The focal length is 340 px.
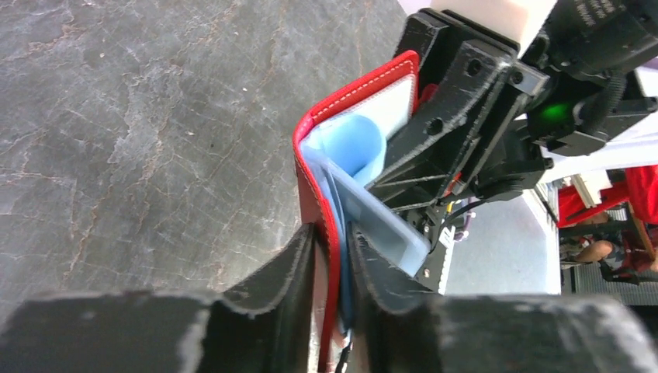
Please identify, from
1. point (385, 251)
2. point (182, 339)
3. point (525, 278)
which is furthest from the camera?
point (525, 278)

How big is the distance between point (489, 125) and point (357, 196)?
11.0 cm

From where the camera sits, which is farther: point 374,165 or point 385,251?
point 374,165

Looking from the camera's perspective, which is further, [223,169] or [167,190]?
[223,169]

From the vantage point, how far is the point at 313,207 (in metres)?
0.132

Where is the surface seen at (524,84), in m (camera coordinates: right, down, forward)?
(0.095, -0.051, 0.166)

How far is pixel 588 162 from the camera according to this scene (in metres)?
0.358

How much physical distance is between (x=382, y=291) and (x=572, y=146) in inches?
10.57

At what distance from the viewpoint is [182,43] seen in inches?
10.75

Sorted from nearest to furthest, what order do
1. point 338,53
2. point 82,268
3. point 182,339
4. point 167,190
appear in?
1. point 182,339
2. point 82,268
3. point 167,190
4. point 338,53

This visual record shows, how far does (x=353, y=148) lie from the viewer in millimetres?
152

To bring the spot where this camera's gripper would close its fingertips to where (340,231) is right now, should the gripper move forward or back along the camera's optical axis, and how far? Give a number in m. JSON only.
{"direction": "back", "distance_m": 0.029}

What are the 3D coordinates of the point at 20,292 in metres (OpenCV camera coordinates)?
(-0.165, 0.055, 0.175)

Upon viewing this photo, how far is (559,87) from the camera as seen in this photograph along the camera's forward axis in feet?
0.822

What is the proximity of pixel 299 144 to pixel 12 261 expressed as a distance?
0.170 meters

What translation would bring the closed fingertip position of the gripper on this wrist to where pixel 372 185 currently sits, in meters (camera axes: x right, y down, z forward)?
(0.021, -0.020, 0.025)

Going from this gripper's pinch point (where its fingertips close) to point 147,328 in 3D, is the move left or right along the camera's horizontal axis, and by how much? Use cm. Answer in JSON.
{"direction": "left", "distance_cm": 1.6}

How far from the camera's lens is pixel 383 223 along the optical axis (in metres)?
0.125

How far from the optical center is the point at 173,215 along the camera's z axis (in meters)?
0.236

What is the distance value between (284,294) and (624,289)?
410.0 centimetres

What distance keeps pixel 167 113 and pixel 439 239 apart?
0.370 metres

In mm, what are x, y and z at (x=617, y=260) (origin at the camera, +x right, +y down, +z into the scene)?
(2536, 656, 2976)

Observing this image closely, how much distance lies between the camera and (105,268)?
202mm

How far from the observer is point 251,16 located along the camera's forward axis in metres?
0.332

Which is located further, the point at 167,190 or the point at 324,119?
the point at 167,190

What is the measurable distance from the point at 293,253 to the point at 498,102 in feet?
0.469

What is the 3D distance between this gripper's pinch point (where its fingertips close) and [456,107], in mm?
87
